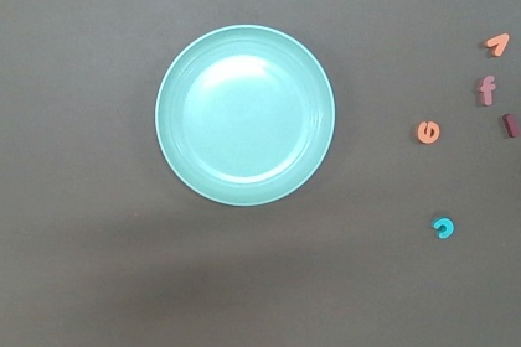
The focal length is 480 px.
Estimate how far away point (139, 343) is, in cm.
59.2
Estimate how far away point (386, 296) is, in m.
0.589
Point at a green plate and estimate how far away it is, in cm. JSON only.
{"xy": [244, 114], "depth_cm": 54.5}
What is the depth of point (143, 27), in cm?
53.4
